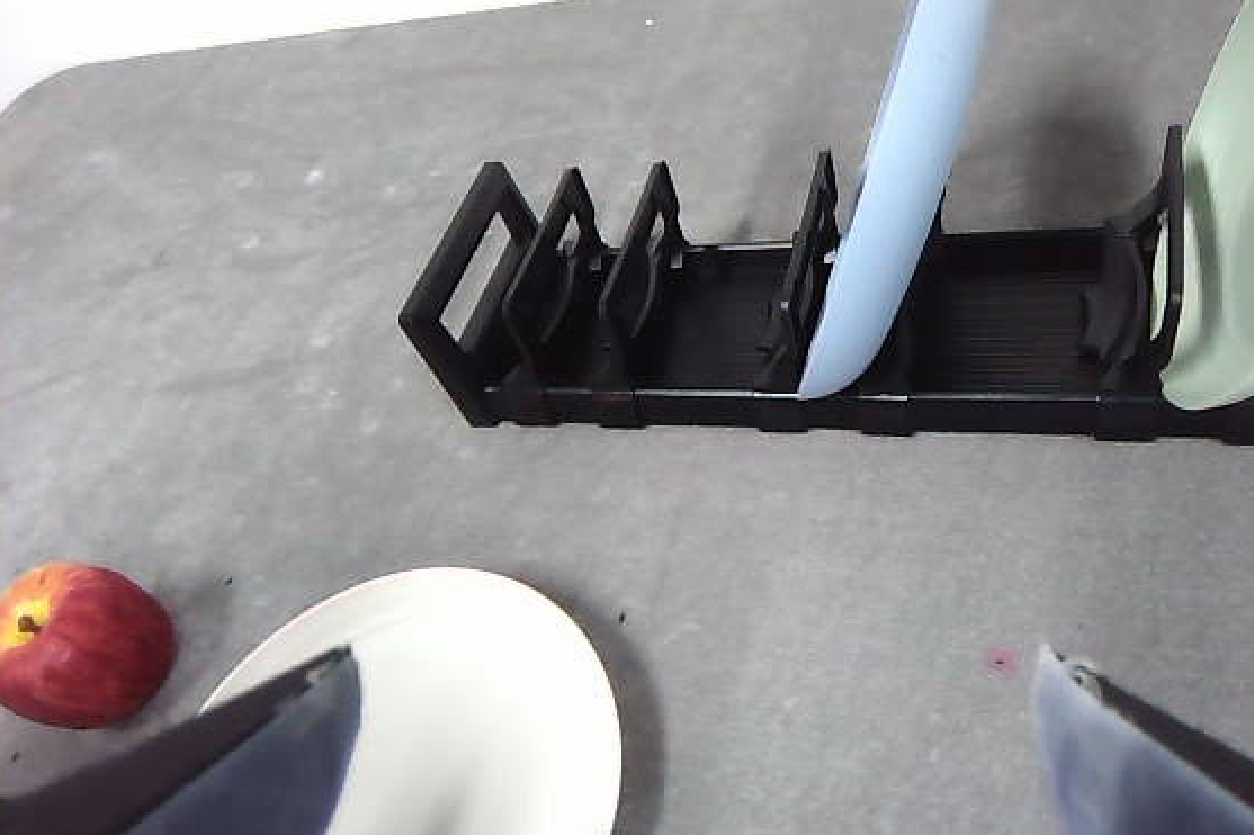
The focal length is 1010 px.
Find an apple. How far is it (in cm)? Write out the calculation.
Location: (73, 642)
Endpoints: (53, 726), (105, 568)
Apparent size = sqrt((105 - 53)^2 + (726 - 568)^2) = 166 px
Physical size: about 7.0 cm
Depth = focal length * physical size / apparent size = 1010 * 7.0 / 166 = 42.6 cm
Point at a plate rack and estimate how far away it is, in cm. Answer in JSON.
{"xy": [723, 349], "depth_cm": 50.8}
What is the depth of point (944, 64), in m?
0.321
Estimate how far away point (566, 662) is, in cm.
41.5
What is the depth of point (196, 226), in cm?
71.9
